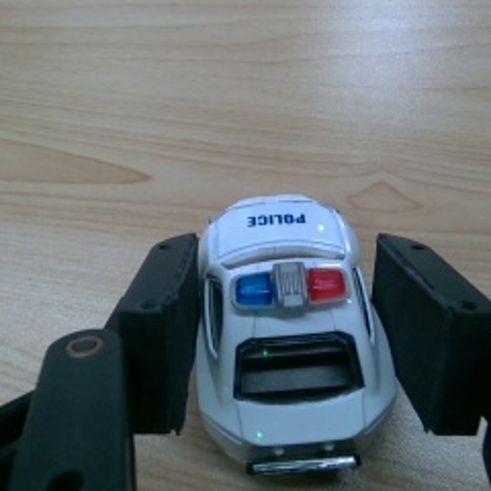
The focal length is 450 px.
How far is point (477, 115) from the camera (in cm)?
14.7
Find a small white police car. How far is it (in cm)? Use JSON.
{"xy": [295, 383], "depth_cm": 7.9}
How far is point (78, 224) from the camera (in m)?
0.135
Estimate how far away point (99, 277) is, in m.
0.127
